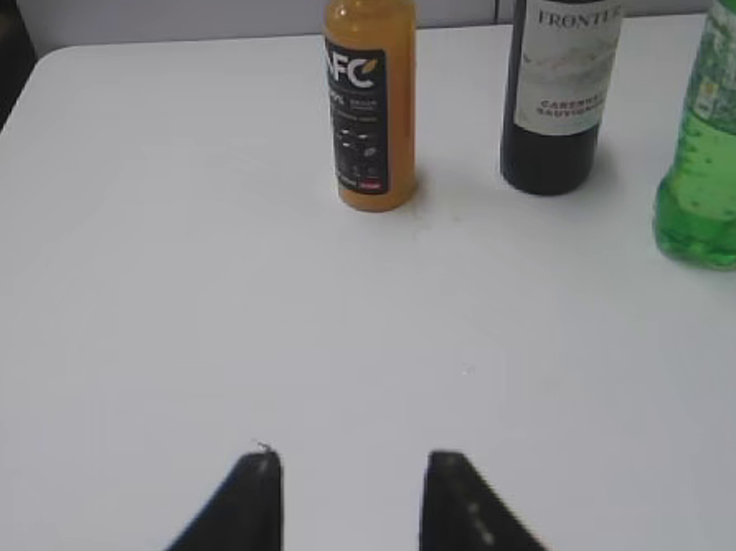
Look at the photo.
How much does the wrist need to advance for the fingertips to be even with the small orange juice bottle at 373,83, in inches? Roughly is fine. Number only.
15
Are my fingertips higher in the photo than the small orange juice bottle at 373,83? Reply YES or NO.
NO
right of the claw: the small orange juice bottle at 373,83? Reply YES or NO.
YES
